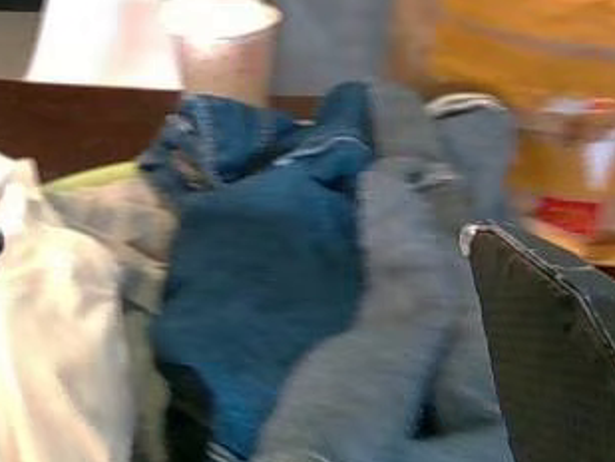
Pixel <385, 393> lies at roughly 9.4 inches from the camera.
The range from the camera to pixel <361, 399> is 9.4 inches.
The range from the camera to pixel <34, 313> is 10.1 inches.
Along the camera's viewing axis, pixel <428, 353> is 9.8 inches out.
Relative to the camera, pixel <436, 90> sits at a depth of 16.5 inches.
